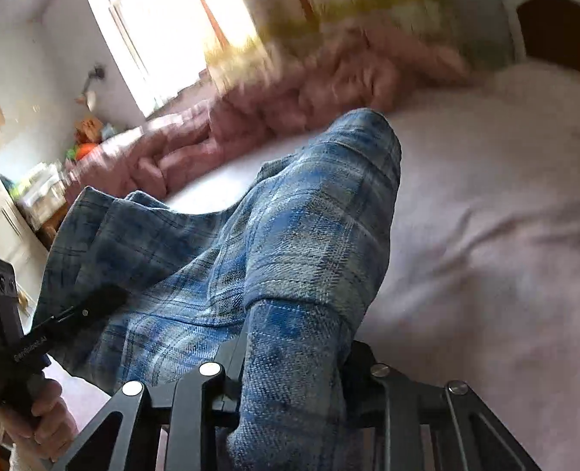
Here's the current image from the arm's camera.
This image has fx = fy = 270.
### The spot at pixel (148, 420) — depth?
0.056 m

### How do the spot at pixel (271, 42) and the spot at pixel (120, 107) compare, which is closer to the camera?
the spot at pixel (271, 42)

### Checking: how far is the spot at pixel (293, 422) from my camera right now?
0.059 m

